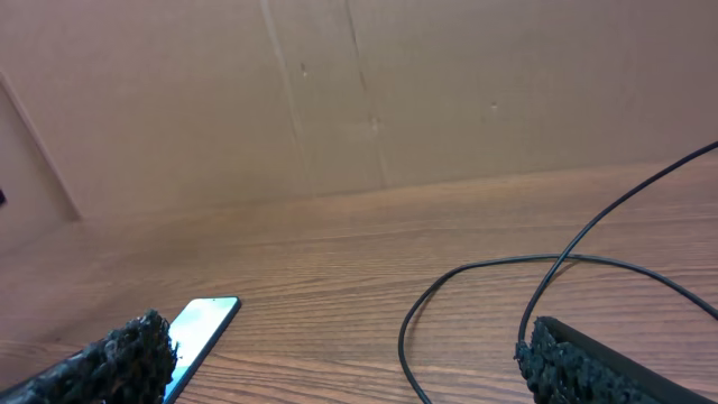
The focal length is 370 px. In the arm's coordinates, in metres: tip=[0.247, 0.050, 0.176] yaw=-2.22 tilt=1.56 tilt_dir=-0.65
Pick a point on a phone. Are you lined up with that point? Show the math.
Phone: at (198, 327)
Spot straight below the gripper: below the picture
Error right in the picture ~ -0.228 m
Error up in the picture ~ 0.238 m
Picture right, in the arm's axes = (cos(yaw), sin(yaw)) = (cos(-2.22), sin(-2.22)) = (-0.605, -0.797)
Picture up, in the arm's axes = (-sin(yaw), cos(yaw)) = (0.797, -0.605)
Move = error right * picture right + error up * picture up = -0.228 * (-0.605, -0.797) + 0.238 * (0.797, -0.605) = (0.328, 0.038) m
New position = tip + move = (0.247, 0.050) + (0.328, 0.038) = (0.575, 0.088) m
Distance to move = sqrt(0.328**2 + 0.038**2) = 0.330 m
Lined up (within 0.02 m)? 0.330 >= 0.02, so no
